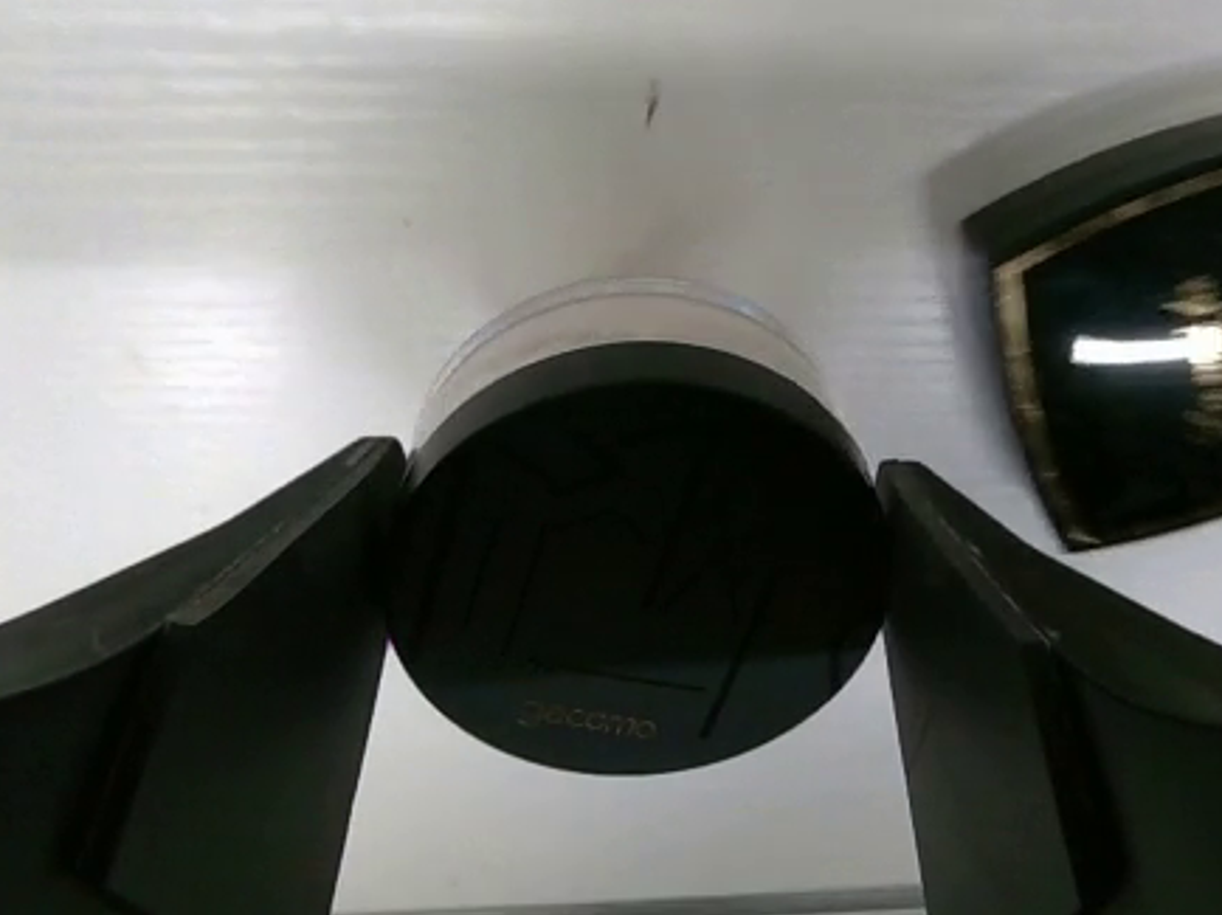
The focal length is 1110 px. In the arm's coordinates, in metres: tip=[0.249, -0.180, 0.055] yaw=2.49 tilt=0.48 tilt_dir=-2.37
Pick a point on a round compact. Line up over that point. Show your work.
Round compact: at (643, 578)
Going straight down, the gripper lands at: (639, 474)
Offset right in the picture ≈ 0.000 m
Offset up in the picture ≈ -0.001 m
Picture right, in the arm's axes = (cos(yaw), sin(yaw)) = (cos(2.49), sin(2.49)) = (-0.795, 0.606)
Picture up, in the arm's axes = (-sin(yaw), cos(yaw)) = (-0.606, -0.795)
Move = offset right · picture right + offset up · picture up = 0.000 · (-0.795, 0.606) + (-0.001) · (-0.606, -0.795) = (0.001, 0.001) m
Target = tip + move = (0.249, -0.180) + (0.001, 0.001) = (0.250, -0.179) m
Distance to move = √(0.001² + 0.001²) = 0.001 m
Already lined up (within 0.02 m)? 0.001 < 0.02, so yes
